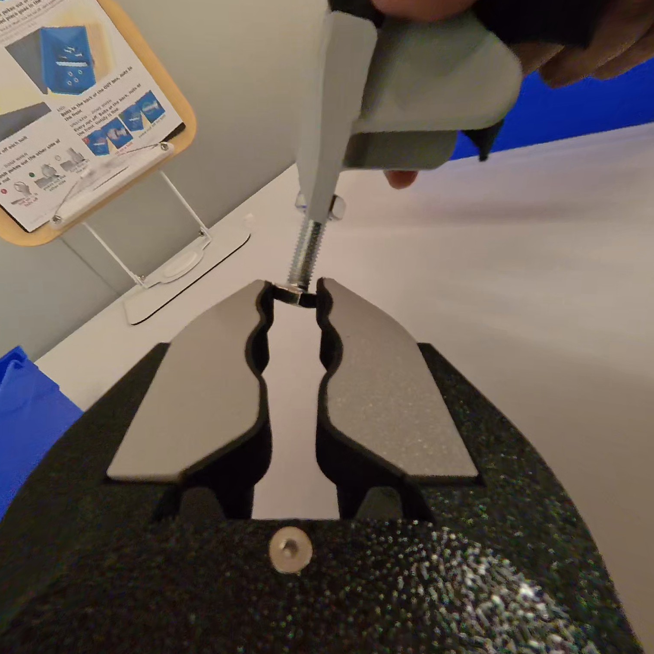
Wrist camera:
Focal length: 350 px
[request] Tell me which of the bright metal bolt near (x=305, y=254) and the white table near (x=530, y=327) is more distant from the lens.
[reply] It would be the white table.
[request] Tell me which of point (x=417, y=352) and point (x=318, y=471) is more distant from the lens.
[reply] It would be point (x=318, y=471).
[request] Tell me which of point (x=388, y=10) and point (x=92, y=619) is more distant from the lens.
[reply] It would be point (x=388, y=10).
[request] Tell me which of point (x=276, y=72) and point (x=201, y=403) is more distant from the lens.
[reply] It would be point (x=276, y=72).
